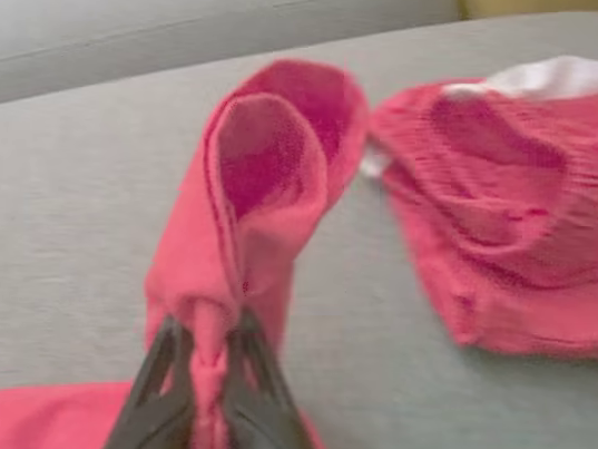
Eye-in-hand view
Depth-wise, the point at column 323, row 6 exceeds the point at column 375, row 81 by 165 millimeters.
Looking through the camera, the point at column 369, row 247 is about 261 millimeters away.
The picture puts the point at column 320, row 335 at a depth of 229 millimeters.
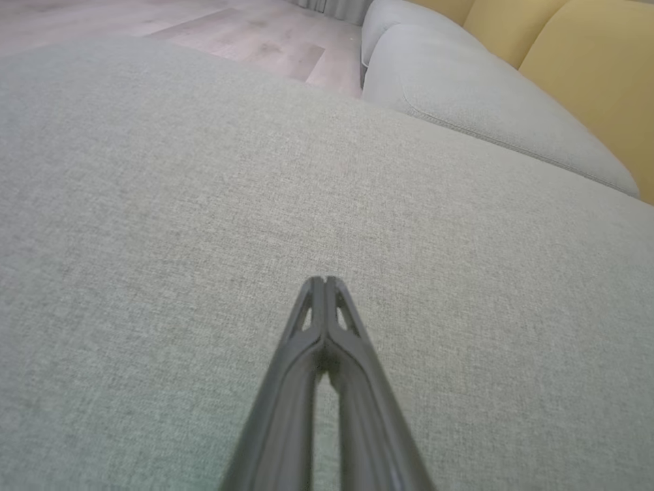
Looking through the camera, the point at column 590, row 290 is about 229 millimeters away.
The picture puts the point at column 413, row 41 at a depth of 1037 millimeters.
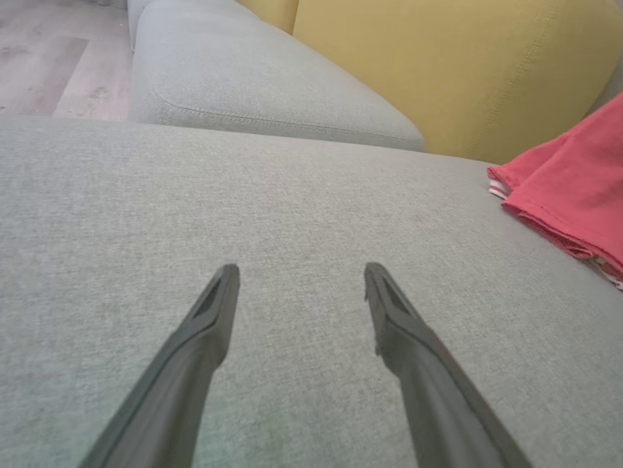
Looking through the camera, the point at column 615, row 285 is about 278 millimeters away.
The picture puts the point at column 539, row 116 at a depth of 655 millimeters.
